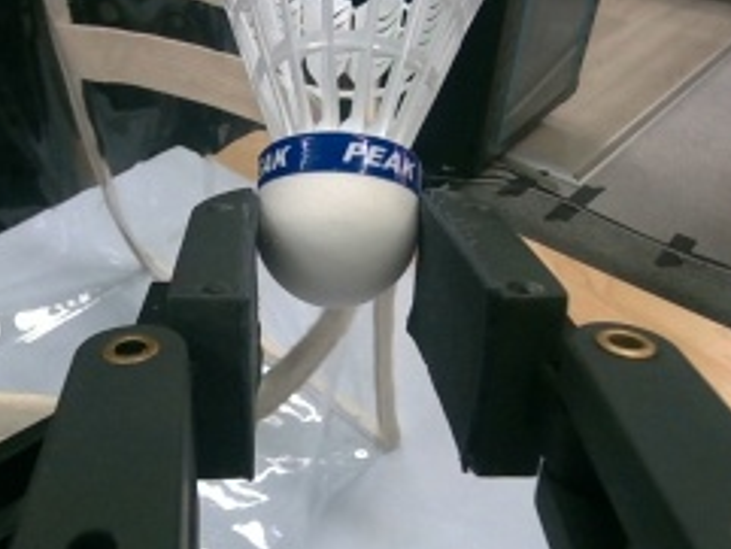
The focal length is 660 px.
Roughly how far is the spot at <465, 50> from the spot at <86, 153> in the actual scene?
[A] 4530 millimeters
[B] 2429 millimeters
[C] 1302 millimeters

C

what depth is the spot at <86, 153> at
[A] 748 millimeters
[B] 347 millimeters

B

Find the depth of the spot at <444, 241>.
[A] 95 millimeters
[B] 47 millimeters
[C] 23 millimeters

A

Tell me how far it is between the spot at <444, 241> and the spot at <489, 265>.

11 millimeters.

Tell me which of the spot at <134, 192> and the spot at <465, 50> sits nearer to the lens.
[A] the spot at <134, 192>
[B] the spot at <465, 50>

A

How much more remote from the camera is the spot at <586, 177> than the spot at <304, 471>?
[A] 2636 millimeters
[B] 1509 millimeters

B

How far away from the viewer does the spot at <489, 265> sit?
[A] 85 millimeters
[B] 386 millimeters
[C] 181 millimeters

A

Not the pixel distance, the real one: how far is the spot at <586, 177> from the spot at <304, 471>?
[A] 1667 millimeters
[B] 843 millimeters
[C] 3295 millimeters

A

